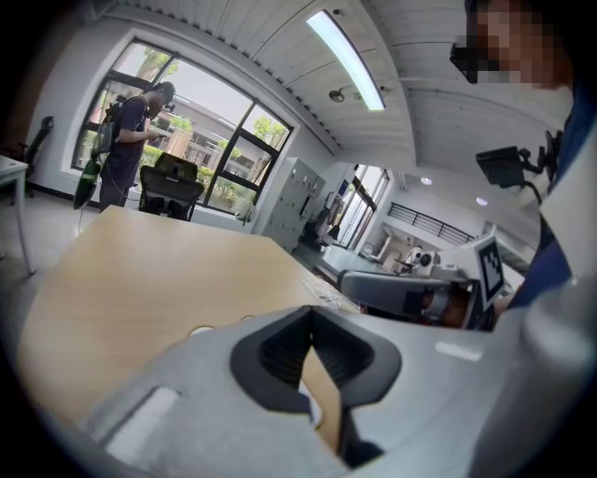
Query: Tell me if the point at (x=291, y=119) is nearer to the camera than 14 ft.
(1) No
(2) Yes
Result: 2
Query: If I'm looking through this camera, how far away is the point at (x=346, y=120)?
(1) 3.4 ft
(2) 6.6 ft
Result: 2
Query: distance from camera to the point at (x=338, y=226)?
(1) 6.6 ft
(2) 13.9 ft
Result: 2
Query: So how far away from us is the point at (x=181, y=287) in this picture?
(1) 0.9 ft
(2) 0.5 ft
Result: 1
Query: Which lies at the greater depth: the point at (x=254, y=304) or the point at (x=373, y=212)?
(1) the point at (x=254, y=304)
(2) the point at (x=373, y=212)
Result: 2
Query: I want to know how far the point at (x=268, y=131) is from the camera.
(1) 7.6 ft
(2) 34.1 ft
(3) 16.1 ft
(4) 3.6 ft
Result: 1
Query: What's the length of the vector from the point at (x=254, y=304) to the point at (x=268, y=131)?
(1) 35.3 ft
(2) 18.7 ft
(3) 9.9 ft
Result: 3
